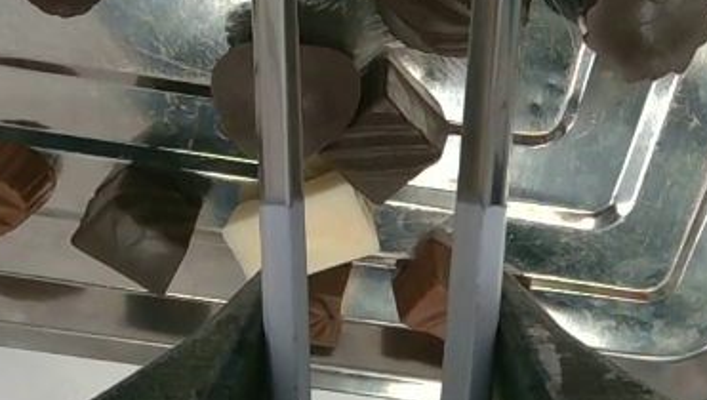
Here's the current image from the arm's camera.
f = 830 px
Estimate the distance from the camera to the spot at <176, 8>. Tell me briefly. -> The camera depth at the spot at <176, 8> is 0.200 m.
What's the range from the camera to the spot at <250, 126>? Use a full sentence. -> As far as I can tell, the spot at <250, 126> is 0.192 m from the camera.
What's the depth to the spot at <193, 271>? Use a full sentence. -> The camera sees the spot at <193, 271> at a depth of 0.240 m.
